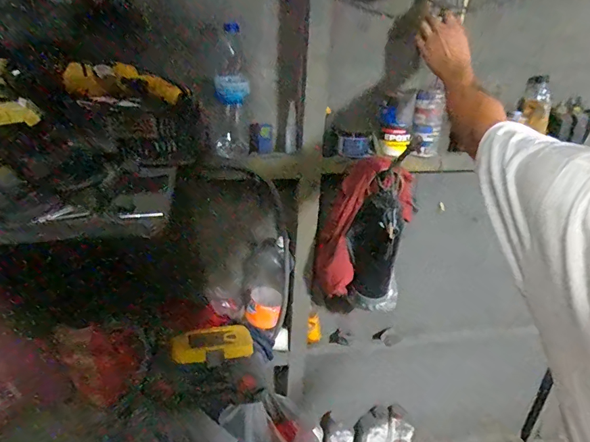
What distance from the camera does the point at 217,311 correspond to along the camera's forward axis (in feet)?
3.35

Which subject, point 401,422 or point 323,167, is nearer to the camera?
point 323,167

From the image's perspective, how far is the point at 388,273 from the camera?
970 mm

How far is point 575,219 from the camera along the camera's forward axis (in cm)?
38.3

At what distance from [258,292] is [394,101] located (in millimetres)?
578

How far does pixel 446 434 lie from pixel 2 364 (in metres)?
1.28

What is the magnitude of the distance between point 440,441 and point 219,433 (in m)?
0.75

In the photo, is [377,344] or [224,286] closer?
[224,286]

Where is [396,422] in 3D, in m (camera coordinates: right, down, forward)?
(0.319, 0.634, 1.307)

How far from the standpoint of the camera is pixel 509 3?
83.9cm

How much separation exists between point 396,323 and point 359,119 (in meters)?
0.62

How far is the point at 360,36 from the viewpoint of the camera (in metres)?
0.83

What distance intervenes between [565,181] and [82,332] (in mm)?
861

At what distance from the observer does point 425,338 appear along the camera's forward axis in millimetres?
1247

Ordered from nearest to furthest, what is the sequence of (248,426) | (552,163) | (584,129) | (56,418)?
(552,163), (56,418), (584,129), (248,426)

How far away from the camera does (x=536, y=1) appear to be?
846 millimetres

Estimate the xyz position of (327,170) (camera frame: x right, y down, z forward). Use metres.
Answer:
(0.072, -0.115, 0.930)

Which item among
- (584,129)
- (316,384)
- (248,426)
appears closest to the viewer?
(584,129)

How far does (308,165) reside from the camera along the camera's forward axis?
0.93 m

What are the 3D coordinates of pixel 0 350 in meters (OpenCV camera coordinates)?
(-0.558, 0.245, 0.760)

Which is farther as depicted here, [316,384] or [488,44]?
[316,384]

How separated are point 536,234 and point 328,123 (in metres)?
0.54

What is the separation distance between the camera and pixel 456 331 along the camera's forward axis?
4.127 ft
